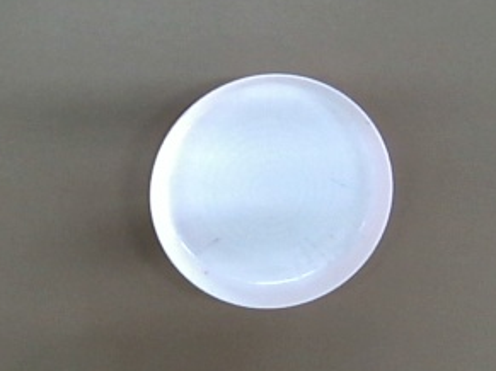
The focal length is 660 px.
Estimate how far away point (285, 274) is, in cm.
53.6
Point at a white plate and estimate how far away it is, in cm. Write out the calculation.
Location: (273, 176)
Edges: (150, 191), (391, 191)
Size in pixels = 391 - 150 = 241 px
Real size: about 18.4 cm
Depth = focal length * real size / size in pixels = 660 * 18.4 / 241 = 50.4 cm
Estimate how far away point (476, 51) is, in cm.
50.3
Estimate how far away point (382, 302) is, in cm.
55.2
